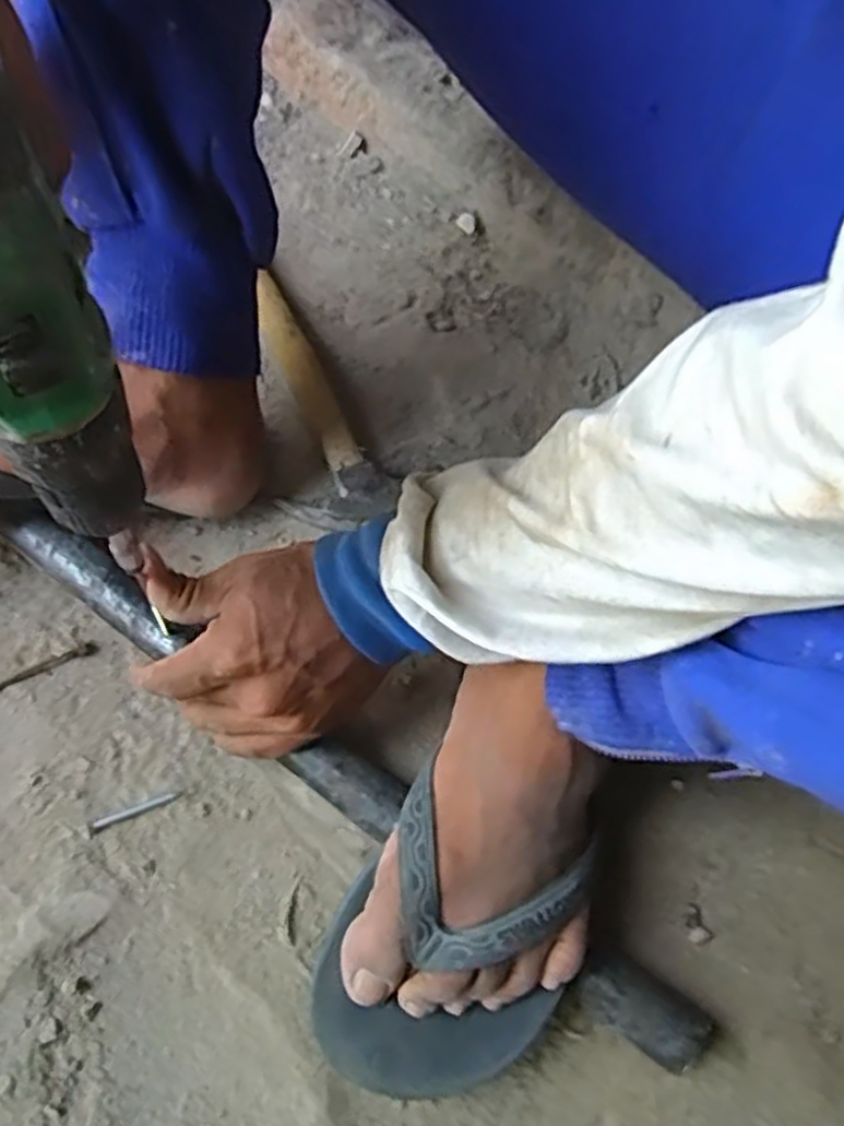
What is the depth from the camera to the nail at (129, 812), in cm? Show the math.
Edges: (87, 831), (181, 792)
Physical size parallel to the image plane ≈ 5.3 cm
Size in pixels = sqrt((181 - 87)^2 + (831 - 792)^2) = 102 px
Focal length ≈ 850 px
Distance = focal length * physical size / size in pixels = 850 * 5.3 / 102 = 44.2 cm
